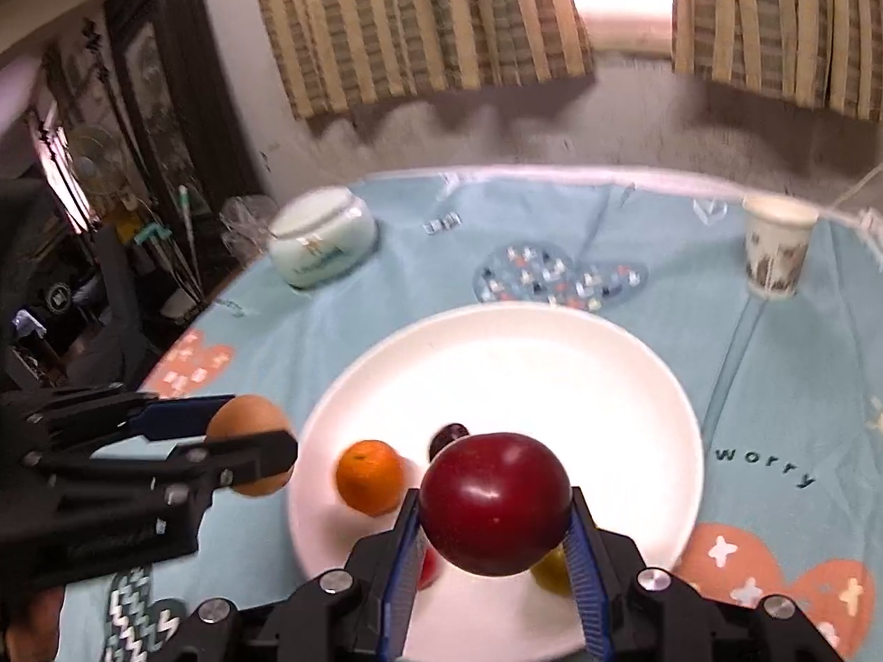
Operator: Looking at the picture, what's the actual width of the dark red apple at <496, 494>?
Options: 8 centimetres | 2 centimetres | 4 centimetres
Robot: 4 centimetres
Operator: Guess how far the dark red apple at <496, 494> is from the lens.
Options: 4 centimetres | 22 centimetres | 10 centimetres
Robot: 10 centimetres
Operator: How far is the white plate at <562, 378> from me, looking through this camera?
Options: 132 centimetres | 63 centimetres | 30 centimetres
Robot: 30 centimetres
